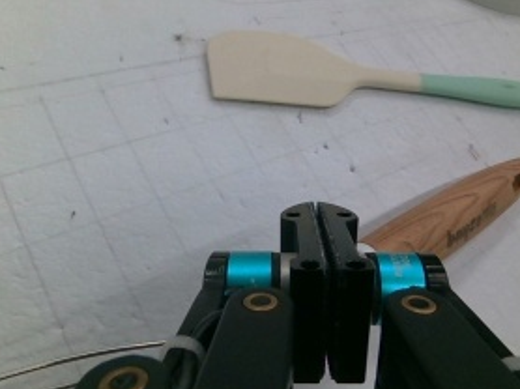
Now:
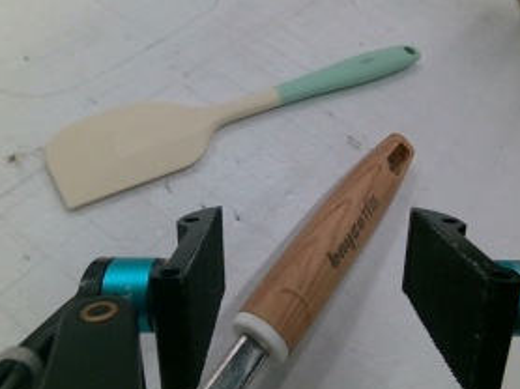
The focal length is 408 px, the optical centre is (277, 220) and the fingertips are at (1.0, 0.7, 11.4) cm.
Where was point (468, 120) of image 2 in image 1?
out of view
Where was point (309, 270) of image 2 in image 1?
[431, 237]
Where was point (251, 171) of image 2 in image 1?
[375, 135]
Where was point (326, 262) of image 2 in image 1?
[444, 238]
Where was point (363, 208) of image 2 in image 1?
[485, 209]
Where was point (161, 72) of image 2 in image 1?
[322, 22]
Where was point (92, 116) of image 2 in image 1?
[256, 32]
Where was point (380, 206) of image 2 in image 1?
[493, 216]
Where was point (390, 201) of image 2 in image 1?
[498, 215]
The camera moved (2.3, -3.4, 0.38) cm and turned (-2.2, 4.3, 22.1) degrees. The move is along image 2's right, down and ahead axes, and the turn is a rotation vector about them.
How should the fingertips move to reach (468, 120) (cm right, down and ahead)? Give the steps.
Same point in image 1: out of view, so can't triangulate
Depth ≈ 22.8 cm
Right of the camera = (x - centre x) × depth / focal length = (468 - 277) × 22.8 / 408 = 10.7 cm
Down from the camera = (y - centre y) × depth / focal length = (120 - 220) × 22.8 / 408 = -5.6 cm
From the fingertips = (right, down, depth) - fingertips = (10.7, -5.6, 22.8) - (1.0, 0.7, 11.4) = (9.7, -6.3, 11.4) cm
Between the fingers? no
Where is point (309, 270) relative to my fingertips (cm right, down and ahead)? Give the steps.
Same point in image 1: (431, 237)
Lens distortion: small
Without the rotation = (431, 237) rotated by (2.2, -4.3, -22.1) degrees = (390, 169)
Parallax in y = 169 - 270 = -101 px
Pixels from centre = 169 - 220 = -51 px
Depth = (focal length × move down - pixels from centre × move ahead) / parallax = (408 × (-3.4) - (-51) × 0.38) / (-101) = (-1387.2 - (-19.38)) / (-101) = -1367.82 / (-101) = 13.5 cm
Right of the camera = (x - centre x) × depth / focal length = (309 - 277) × 13.5 / 408 = 1.1 cm
Down from the camera = (y - centre y) × depth / focal length = (270 - 220) × 13.5 / 408 = 1.7 cm
From the fingertips = (right, down, depth) - fingertips = (1.1, 1.7, 13.5) - (1.0, 0.7, 11.4) = (0.1, 1.0, 2.1) cm
Between the fingers? no
